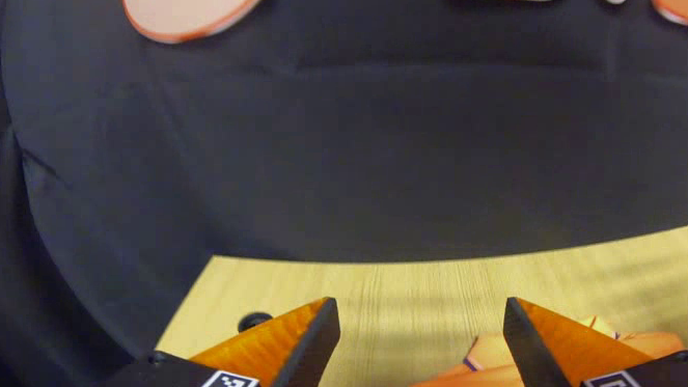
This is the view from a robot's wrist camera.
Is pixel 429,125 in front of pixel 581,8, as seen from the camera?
no
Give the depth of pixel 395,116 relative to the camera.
32.3 centimetres
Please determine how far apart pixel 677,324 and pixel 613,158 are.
22.7 centimetres
